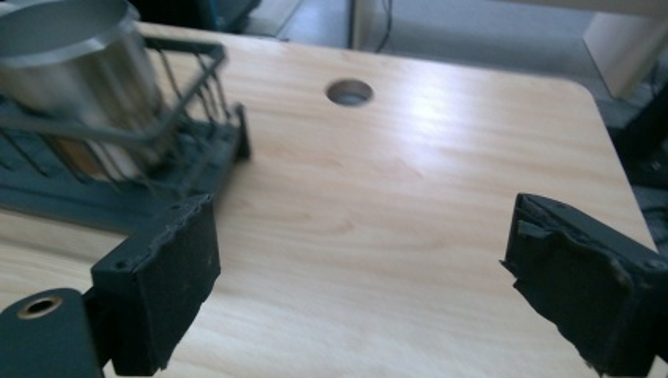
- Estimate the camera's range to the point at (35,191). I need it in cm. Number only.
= 25.3
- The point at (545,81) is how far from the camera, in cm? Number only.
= 38.3
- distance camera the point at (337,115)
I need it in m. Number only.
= 0.341
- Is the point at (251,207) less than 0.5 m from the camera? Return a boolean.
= true
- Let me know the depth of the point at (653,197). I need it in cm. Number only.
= 124.1
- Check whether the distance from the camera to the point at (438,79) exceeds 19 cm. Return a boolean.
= true
